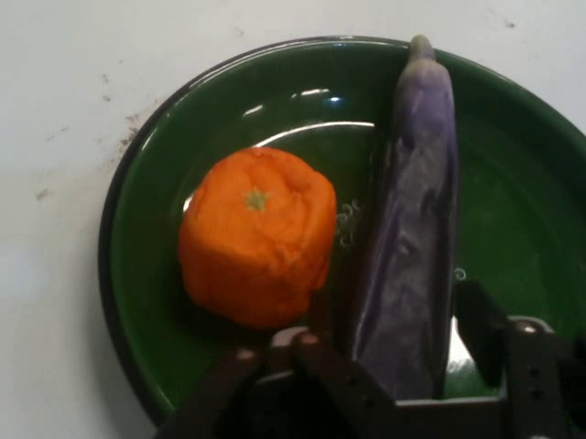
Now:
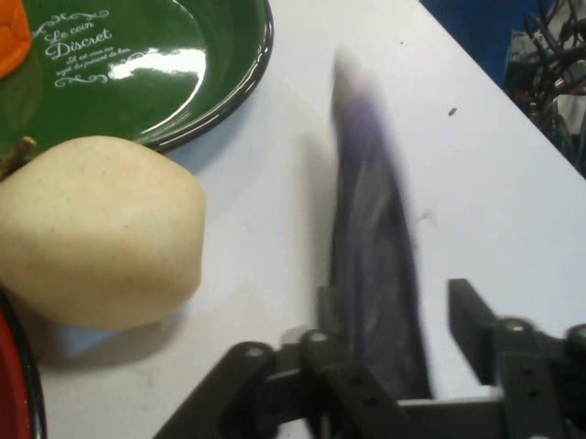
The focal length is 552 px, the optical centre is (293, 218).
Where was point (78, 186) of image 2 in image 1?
out of view
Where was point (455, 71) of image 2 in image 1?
out of view
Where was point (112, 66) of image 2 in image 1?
hidden
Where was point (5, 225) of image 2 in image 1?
out of view
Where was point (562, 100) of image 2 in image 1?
out of view
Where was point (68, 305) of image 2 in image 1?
out of view
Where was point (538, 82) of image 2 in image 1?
out of view
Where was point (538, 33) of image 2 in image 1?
out of view
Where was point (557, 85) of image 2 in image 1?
out of view
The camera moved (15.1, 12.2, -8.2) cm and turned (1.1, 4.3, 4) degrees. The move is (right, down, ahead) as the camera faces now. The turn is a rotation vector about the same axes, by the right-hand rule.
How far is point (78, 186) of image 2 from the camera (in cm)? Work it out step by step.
Match in image 1: out of view, so can't triangulate
Depth by eye ≈ 20.4 cm
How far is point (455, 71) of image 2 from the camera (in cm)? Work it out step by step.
Match in image 1: out of view, so can't triangulate
Depth by eye ≈ 37.6 cm
